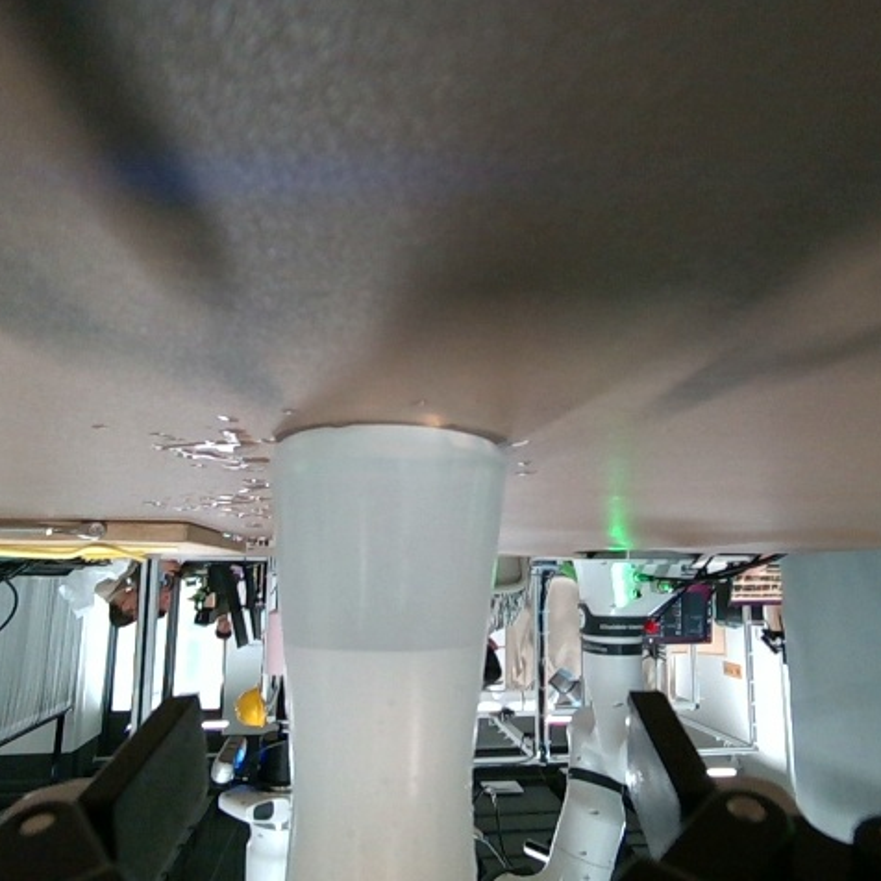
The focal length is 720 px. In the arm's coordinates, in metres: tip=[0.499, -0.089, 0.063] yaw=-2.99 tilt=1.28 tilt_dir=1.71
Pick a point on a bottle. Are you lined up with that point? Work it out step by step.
Bottle: at (389, 602)
Where the gripper would land, going straight down: (426, 412)
Gap right in the picture ≈ -0.009 m
Gap up in the picture ≈ -0.019 m
Picture right, in the arm's axes = (cos(yaw), sin(yaw)) = (cos(-2.99), sin(-2.99)) = (-0.989, -0.151)
Picture up, in the arm's axes = (-sin(yaw), cos(yaw)) = (0.151, -0.989)
Move = gap right × picture right + gap up × picture up = -0.009 × (-0.989, -0.151) + (-0.019) × (0.151, -0.989) = (0.006, 0.020) m
New position = tip + move = (0.499, -0.089) + (0.006, 0.020) = (0.505, -0.069) m
Length of the move = √(0.006² + 0.020²) = 0.021 m
Lined up (within 0.02 m)? 0.021 ≥ 0.02, so no
